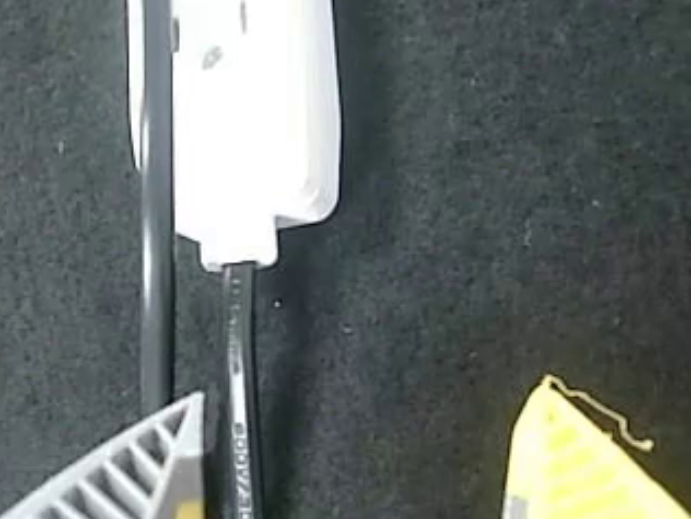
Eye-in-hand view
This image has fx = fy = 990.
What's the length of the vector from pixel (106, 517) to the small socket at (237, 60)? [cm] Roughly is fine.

~8 cm

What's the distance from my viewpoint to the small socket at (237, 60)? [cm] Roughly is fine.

~15 cm

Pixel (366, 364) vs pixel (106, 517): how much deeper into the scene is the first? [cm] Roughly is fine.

~5 cm

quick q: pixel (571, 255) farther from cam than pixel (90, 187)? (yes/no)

no

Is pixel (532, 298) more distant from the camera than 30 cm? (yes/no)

no

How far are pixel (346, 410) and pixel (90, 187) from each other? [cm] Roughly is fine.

~6 cm

